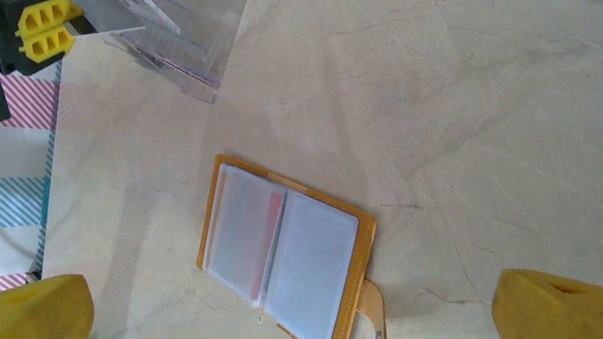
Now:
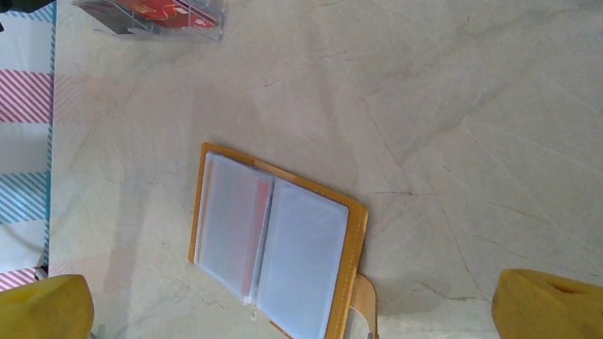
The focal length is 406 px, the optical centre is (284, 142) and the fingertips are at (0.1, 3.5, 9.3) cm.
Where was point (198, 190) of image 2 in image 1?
[210, 199]
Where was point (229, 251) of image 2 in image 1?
[239, 258]
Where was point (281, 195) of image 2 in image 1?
[294, 205]
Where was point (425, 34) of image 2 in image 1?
[433, 65]
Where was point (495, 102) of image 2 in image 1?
[494, 128]
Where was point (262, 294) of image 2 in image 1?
[270, 298]
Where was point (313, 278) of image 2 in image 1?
[322, 283]
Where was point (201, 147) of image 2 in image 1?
[215, 159]
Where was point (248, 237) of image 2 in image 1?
[259, 244]
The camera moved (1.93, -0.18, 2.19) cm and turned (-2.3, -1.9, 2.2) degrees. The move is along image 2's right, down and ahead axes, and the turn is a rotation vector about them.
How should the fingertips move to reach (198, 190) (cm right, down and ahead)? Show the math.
Match in image 1: (210, 199)
Lens distortion: small
Corrected for the turn = (210, 199) rotated by (2.3, 1.9, -2.2) degrees = (226, 185)
Parallax in x = 226 - 198 = 28 px
Pixels from centre = 226 - 284 = -58 px
Depth = (focal length * move right - pixels from centre * move ahead) / parallax = (406 * 1.93 - (-58) * 2.19) / 28 = (783.58 - (-127.02)) / 28 = 910.6 / 28 = 32.5 cm
Right of the camera = (x - centre x) * depth / focal length = (198 - 284) * 32.5 / 406 = -6.9 cm
Down from the camera = (y - centre y) * depth / focal length = (190 - 142) * 32.5 / 406 = 3.8 cm
Offset = (right, down, depth) - fingertips = (-6.9, 3.8, 32.5) - (0.1, 3.5, 9.3) = (-7.0, 0.3, 23.2) cm
Is that point where the fingertips would close? no
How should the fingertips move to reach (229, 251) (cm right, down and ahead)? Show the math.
Match in image 1: (239, 258)
Lens distortion: small
Corrected for the turn = (239, 258) rotated by (2.3, 1.9, -2.2) degrees = (257, 242)
Parallax in x = 257 - 229 = 28 px
Pixels from centre = 257 - 284 = -27 px
Depth = (focal length * move right - pixels from centre * move ahead) / parallax = (406 * 1.93 - (-27) * 2.19) / 28 = (783.58 - (-59.13)) / 28 = 842.71 / 28 = 30.1 cm
Right of the camera = (x - centre x) * depth / focal length = (229 - 284) * 30.1 / 406 = -4.1 cm
Down from the camera = (y - centre y) * depth / focal length = (251 - 142) * 30.1 / 406 = 8.1 cm
Offset = (right, down, depth) - fingertips = (-4.1, 8.1, 30.1) - (0.1, 3.5, 9.3) = (-4.2, 4.6, 20.8) cm
Is that point where the fingertips would close? no
